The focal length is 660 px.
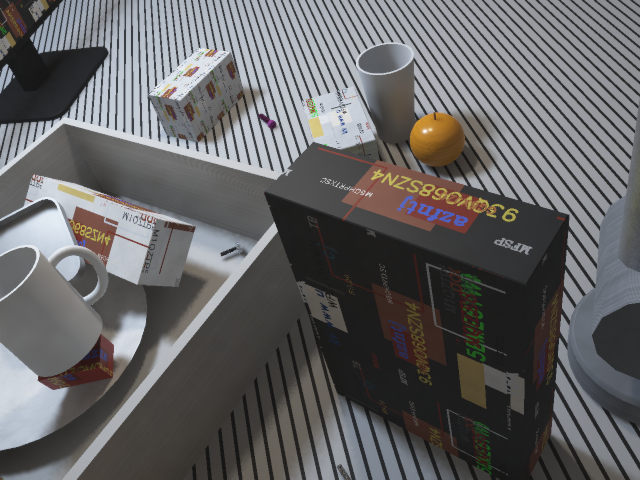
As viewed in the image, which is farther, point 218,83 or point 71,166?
point 218,83

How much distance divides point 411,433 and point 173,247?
0.317m

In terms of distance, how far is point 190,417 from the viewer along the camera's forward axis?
0.584 m

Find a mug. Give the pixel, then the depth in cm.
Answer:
[47,309], 59.2 cm

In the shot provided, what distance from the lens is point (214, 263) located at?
2.560 ft

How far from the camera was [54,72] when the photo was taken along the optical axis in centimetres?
120.1

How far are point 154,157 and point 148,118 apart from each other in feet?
0.939

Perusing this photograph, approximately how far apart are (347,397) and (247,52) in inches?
27.77

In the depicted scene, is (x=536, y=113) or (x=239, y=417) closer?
(x=239, y=417)

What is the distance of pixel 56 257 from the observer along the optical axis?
61.3cm

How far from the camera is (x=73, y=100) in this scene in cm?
112.4

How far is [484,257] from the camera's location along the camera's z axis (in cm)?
36.3

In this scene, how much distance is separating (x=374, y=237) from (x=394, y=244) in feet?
0.047

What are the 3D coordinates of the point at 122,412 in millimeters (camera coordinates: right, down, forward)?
(-156, 136, 518)

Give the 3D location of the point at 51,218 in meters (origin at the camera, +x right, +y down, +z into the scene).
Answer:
(-0.302, -0.024, 0.738)

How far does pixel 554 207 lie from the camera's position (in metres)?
0.733

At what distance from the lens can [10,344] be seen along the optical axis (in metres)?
0.597

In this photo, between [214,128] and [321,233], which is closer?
[321,233]
